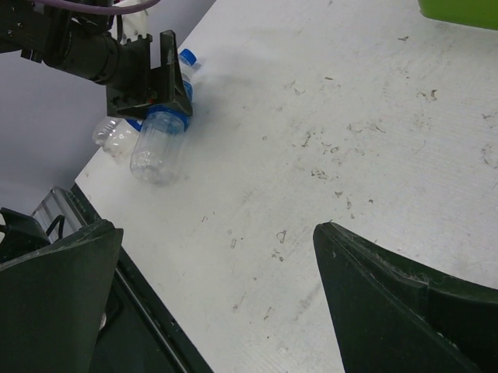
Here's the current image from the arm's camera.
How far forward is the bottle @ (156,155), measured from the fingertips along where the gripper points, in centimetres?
28.2 cm.
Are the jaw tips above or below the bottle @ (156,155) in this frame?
Below.
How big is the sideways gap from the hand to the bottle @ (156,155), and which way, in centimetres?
Left: 9.8 cm.
